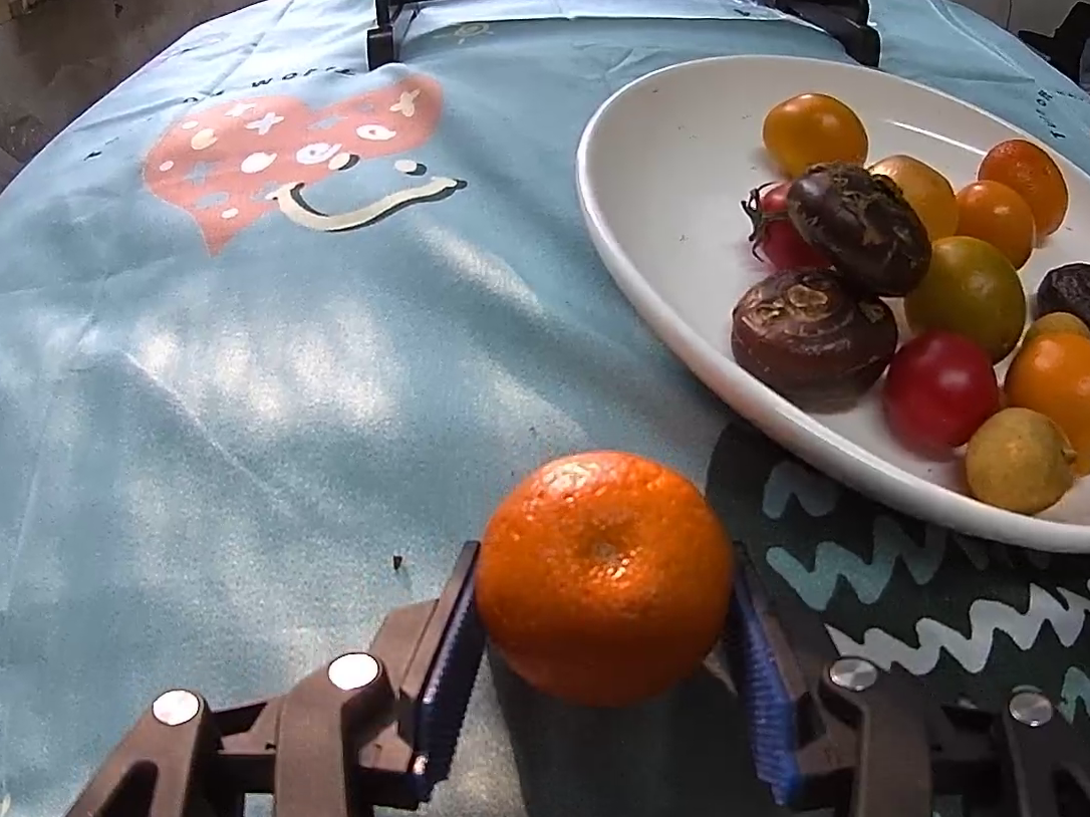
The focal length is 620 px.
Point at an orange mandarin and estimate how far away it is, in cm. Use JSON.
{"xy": [604, 576], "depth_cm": 9.1}
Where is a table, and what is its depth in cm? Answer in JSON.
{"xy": [199, 382], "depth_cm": 15.7}
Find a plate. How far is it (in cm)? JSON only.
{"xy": [662, 202], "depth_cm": 20.4}
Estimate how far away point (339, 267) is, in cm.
19.1
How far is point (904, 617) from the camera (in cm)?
12.6
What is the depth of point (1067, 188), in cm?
22.5
